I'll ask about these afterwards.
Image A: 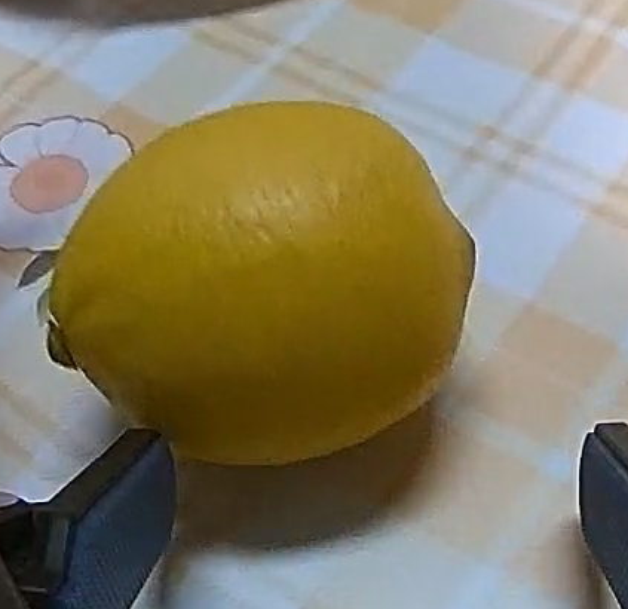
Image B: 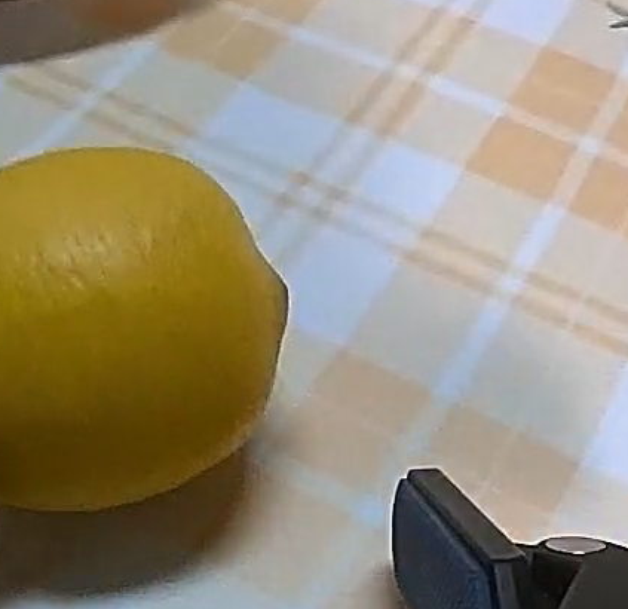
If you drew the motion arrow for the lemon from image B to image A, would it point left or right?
right
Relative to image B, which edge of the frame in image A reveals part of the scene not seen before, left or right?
left
